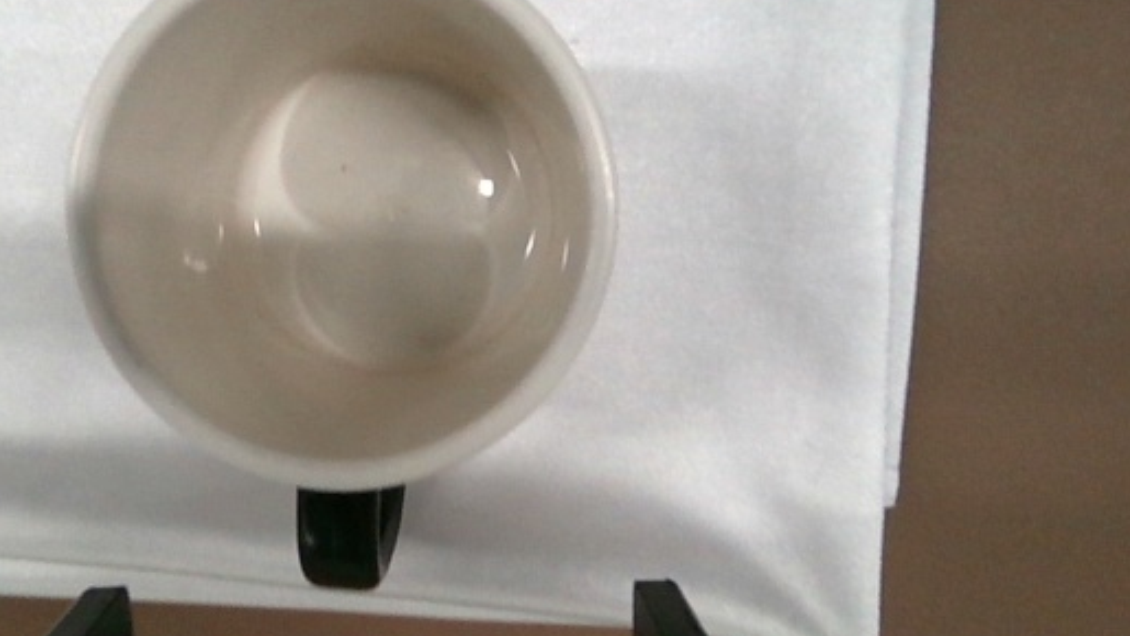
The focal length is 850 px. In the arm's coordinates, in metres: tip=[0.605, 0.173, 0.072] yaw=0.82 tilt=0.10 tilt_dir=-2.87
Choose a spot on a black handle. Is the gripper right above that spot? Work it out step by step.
Black handle: pixel (345, 534)
Going straight down, the gripper lands at: (405, 532)
Gap right in the picture ≈ -0.010 m
Gap up in the picture ≈ 0.007 m
Picture right, in the arm's axes = (cos(yaw), sin(yaw)) = (cos(0.82), sin(0.82)) = (0.682, 0.731)
Picture up, in the arm's axes = (-sin(yaw), cos(yaw)) = (-0.731, 0.682)
Move = gap right · picture right + gap up · picture up = -0.010 · (0.682, 0.731) + 0.007 · (-0.731, 0.682) = (-0.012, -0.003) m
Target = tip + move = (0.605, 0.173) + (-0.012, -0.003) = (0.593, 0.170) m
Distance to move = √((-0.012)² + (-0.003)²) = 0.012 m
Lined up (within 0.02 m)? 0.012 < 0.02, so yes
